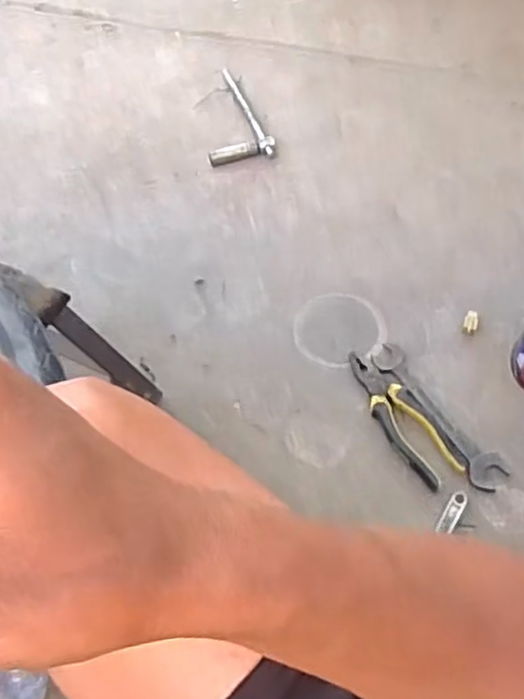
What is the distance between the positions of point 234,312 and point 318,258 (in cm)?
14.6

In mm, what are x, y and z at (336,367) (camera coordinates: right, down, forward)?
(93, 22, 840)

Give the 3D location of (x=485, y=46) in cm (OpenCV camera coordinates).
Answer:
(38.3, -51.8, 112.4)

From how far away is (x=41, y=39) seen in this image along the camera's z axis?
3.944 feet

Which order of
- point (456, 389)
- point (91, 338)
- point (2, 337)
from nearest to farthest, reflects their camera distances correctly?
1. point (2, 337)
2. point (91, 338)
3. point (456, 389)

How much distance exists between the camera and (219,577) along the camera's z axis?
0.190 metres

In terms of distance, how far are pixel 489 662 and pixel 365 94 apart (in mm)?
1006

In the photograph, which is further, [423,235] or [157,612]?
[423,235]

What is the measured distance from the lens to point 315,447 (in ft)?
2.600

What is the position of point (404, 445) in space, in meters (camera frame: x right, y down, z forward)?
(0.164, 0.110, 0.777)

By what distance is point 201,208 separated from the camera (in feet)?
3.283

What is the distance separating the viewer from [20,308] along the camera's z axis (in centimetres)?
53.4

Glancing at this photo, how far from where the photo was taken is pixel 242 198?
3.286ft

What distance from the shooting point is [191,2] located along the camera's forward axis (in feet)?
4.071

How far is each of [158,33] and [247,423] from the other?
2.571ft

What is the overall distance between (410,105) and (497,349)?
467 mm

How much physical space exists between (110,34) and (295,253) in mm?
605

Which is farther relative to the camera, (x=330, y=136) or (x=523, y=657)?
(x=330, y=136)

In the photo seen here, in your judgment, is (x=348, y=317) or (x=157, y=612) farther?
(x=348, y=317)

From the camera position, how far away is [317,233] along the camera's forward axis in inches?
37.92

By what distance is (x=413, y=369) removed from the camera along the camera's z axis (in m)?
0.836

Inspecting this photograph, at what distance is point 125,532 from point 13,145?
1055mm

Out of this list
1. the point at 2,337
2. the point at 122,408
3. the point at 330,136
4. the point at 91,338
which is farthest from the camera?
the point at 330,136
